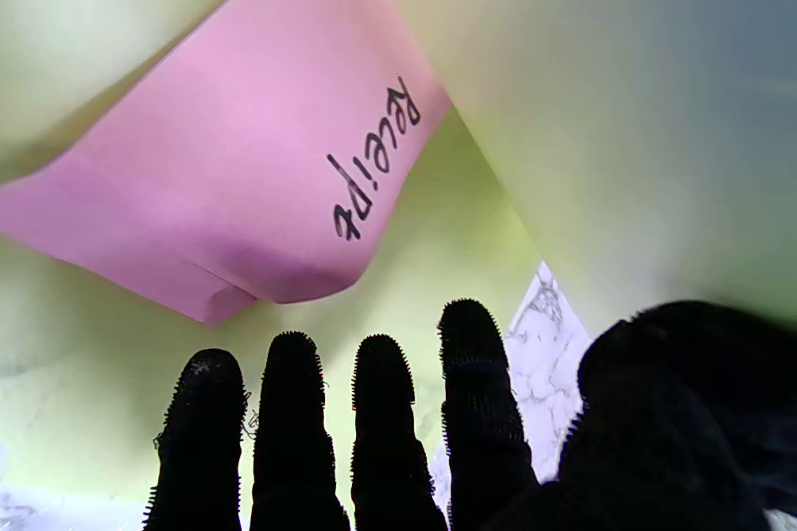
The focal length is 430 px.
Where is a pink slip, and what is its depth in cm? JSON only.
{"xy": [217, 199], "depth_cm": 13.5}
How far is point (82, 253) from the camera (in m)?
0.118
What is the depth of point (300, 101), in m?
0.144
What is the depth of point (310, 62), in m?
0.142
